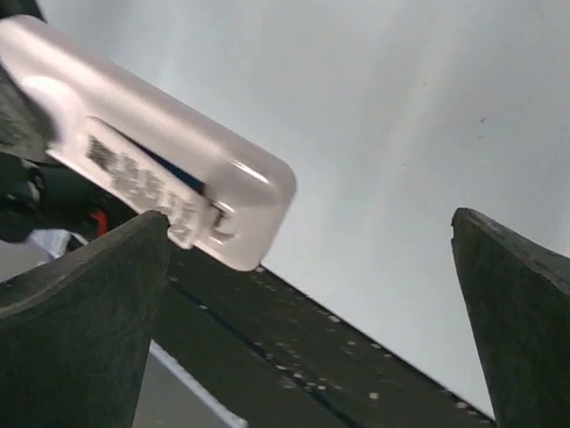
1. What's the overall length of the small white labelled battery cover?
roughly 117 millimetres
